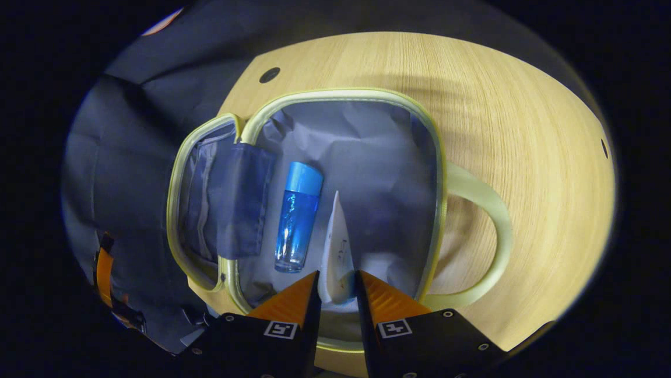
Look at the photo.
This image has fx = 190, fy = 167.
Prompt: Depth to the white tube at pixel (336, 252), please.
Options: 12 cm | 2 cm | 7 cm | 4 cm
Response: 12 cm

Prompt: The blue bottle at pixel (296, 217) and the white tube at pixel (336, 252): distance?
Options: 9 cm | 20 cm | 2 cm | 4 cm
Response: 9 cm

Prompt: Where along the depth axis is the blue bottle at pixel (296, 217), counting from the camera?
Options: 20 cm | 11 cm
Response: 20 cm

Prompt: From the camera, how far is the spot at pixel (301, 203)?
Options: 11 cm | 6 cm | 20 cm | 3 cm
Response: 20 cm

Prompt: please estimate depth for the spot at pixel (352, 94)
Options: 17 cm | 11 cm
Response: 17 cm

